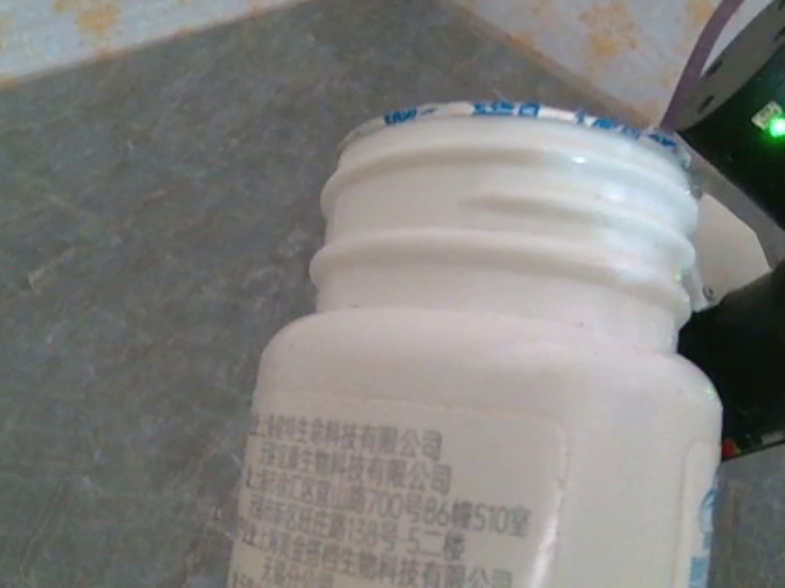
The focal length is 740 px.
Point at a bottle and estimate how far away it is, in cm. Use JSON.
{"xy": [474, 502], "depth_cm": 5.3}
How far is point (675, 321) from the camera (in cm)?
6.7
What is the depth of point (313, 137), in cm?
50.7
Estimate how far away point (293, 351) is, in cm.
6.2
